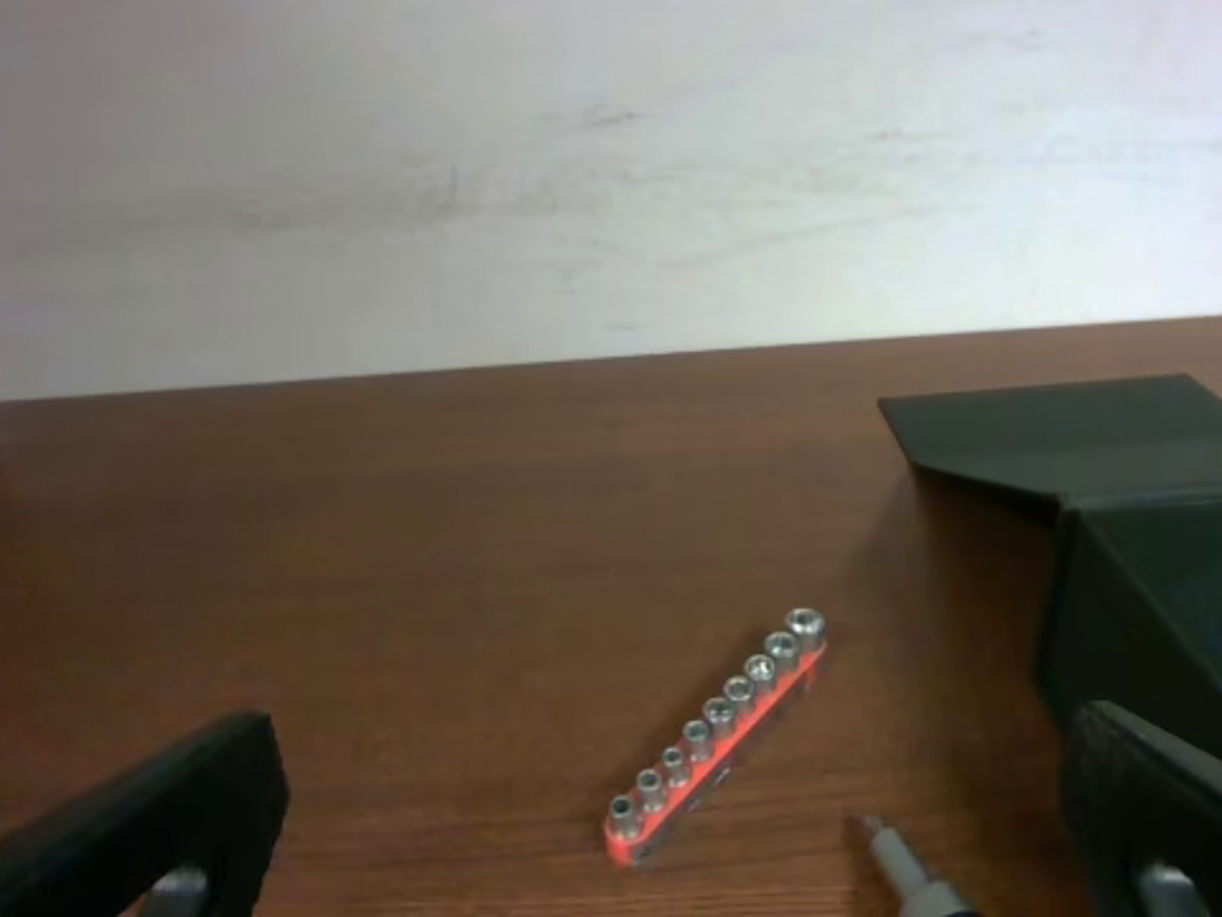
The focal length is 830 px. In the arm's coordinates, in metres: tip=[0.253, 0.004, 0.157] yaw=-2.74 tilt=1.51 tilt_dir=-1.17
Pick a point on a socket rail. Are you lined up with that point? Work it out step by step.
Socket rail: at (757, 696)
Spot straight below the gripper: below the image
Gap right in the image ≈ 0.021 m
Gap up in the image ≈ 0.159 m
Image right, in the arm's axes = (cos(yaw), sin(yaw)) = (cos(-2.74), sin(-2.74)) = (-0.920, -0.391)
Image up, in the arm's axes = (-sin(yaw), cos(yaw)) = (0.391, -0.920)
Move = gap right * image right + gap up * image up = 0.021 * (-0.920, -0.391) + 0.159 * (0.391, -0.920) = (0.043, -0.154) m
Target = tip + move = (0.253, 0.004) + (0.043, -0.154) = (0.296, -0.150) m
Distance to move = sqrt(0.043^2 + (-0.154)^2) = 0.160 m
Lined up (within 0.02 m)? 0.160 >= 0.02, so no
